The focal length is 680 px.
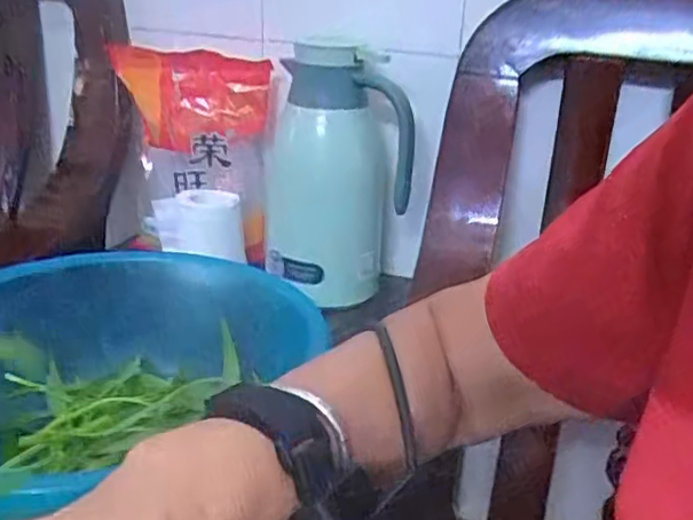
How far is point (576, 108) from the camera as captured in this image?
0.724 metres

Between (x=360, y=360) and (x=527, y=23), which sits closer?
(x=360, y=360)

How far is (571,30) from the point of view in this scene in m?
0.709

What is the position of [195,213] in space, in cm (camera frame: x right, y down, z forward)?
(-19.1, -5.9, 86.9)

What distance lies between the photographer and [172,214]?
897 mm

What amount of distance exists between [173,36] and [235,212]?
0.934ft

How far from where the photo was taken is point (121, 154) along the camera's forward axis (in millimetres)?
877

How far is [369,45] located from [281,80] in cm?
11.8

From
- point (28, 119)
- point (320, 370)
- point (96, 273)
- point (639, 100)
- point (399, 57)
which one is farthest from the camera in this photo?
point (28, 119)

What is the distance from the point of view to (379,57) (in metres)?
0.769

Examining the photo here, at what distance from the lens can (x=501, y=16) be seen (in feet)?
2.369

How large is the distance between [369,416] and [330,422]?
0.148 ft

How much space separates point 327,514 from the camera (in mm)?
249

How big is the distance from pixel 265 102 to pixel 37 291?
0.379 meters

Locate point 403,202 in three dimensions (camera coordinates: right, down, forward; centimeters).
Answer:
(6.6, -6.7, 78.8)

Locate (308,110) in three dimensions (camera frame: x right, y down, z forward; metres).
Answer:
(-0.042, -0.168, 0.771)

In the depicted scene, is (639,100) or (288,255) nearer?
(639,100)

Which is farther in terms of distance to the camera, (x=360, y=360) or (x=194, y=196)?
(x=194, y=196)

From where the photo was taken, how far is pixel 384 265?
2.853 ft

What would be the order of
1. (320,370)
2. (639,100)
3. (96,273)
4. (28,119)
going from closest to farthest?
(320,370), (96,273), (639,100), (28,119)

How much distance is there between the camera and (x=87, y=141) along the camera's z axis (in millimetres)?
844

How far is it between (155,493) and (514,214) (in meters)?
0.593

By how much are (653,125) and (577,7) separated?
5.88 inches
